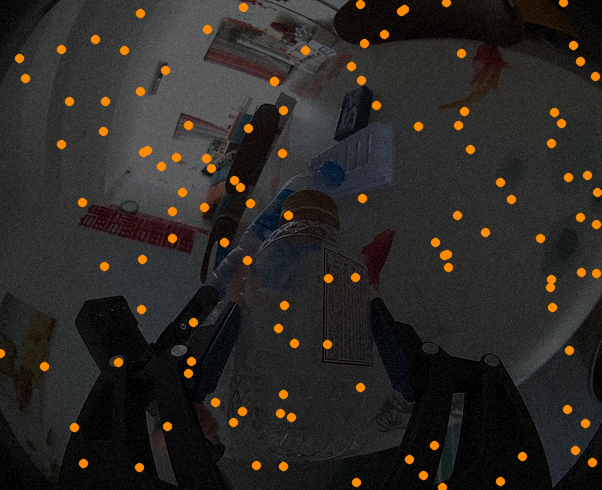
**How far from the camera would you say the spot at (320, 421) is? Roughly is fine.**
3 in.

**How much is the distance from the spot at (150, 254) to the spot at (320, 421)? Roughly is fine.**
63 in.

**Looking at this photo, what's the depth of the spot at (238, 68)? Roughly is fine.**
164 in.

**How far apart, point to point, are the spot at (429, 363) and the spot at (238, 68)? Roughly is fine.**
243 in.

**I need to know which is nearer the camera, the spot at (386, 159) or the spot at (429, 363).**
The spot at (429, 363).

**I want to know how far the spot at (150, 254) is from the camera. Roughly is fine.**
51 in.

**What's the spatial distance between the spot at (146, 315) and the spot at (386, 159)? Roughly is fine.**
53 in.

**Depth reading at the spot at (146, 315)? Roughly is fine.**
41 in.

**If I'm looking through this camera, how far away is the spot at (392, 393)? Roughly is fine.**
6 in.

